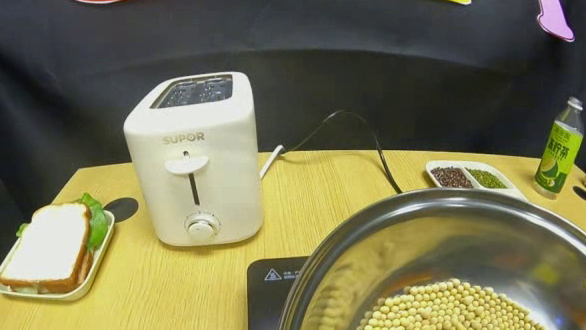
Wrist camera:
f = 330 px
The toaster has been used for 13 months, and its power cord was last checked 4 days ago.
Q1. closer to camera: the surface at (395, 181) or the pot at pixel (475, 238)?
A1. The pot at pixel (475, 238).

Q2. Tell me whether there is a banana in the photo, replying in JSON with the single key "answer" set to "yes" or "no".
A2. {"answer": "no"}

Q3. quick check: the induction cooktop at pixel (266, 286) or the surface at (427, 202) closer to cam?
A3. The surface at (427, 202).

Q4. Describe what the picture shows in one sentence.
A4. A white toaster stands on a light wooden table with a sandwich, a large metal bowl of pale beans, a divided dish of small beans and a bottled drink, in front of a black cloth backdrop.

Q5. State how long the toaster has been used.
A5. 13 months

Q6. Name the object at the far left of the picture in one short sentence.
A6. It is a sandwich on a small tray.

